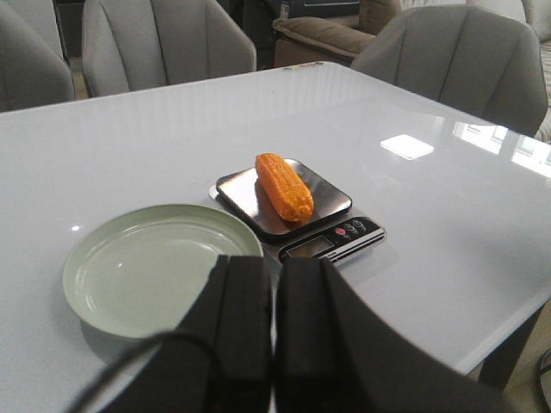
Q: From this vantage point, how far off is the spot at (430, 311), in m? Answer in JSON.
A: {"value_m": 0.444}
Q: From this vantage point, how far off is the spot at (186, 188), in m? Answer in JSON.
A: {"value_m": 0.608}
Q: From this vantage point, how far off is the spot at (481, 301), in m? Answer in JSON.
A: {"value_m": 0.459}
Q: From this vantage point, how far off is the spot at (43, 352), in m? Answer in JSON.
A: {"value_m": 0.372}
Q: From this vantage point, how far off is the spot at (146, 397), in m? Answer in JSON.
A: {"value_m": 0.062}
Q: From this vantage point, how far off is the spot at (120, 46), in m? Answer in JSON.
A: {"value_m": 1.124}
